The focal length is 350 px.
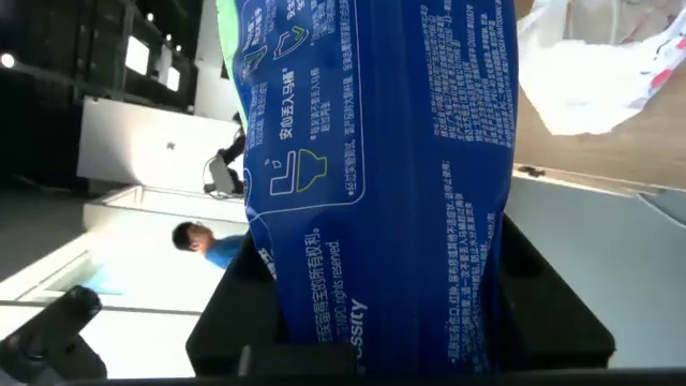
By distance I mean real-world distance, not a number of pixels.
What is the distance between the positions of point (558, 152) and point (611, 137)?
0.09m

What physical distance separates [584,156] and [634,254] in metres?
0.80

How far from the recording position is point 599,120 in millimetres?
500

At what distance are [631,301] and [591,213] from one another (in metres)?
0.31

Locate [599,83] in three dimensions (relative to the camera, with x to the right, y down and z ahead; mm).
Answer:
(314, -132, 425)

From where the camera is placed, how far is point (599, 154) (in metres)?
0.52

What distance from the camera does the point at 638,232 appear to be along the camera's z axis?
3.573 ft

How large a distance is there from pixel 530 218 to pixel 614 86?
3.978ft

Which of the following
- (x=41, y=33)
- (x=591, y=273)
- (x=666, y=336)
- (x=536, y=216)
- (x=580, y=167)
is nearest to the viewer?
(x=580, y=167)

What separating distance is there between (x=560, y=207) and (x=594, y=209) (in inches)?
5.56

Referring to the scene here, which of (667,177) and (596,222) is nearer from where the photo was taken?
(667,177)

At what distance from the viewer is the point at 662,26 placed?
1.500ft

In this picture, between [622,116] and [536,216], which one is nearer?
[622,116]

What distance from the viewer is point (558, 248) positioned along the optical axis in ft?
4.44

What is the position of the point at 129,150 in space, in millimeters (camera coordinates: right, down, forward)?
(-2225, -424, 3644)

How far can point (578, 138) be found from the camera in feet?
1.84

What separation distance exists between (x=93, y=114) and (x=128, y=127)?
342 mm

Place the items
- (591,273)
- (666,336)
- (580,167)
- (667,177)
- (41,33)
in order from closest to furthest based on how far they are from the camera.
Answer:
(667,177) → (580,167) → (666,336) → (591,273) → (41,33)

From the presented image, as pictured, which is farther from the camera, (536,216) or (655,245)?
(536,216)

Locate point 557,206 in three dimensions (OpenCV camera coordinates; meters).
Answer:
(0.855, 0.060, 1.385)

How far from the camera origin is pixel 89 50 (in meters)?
4.11

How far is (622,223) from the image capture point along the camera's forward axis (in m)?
1.14

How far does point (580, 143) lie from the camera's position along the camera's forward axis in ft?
1.83
